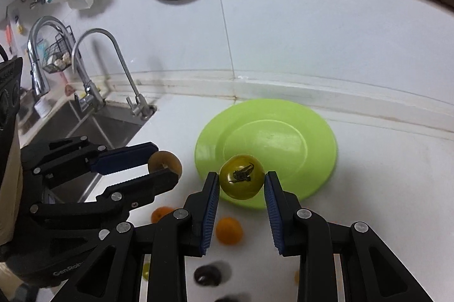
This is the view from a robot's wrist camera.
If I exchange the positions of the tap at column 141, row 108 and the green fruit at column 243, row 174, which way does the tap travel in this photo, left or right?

right

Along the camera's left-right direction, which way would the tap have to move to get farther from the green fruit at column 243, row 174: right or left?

left

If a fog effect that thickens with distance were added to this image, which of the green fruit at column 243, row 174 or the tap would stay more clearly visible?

the green fruit

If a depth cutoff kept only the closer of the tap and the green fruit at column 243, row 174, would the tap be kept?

no

